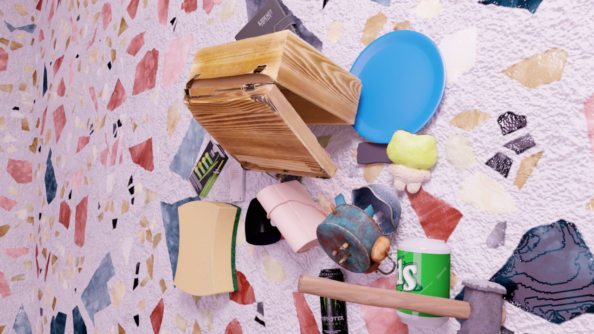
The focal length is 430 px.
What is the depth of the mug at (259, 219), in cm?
101.0
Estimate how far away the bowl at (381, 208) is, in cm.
80.6
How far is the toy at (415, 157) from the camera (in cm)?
78.4
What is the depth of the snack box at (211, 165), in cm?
124.3
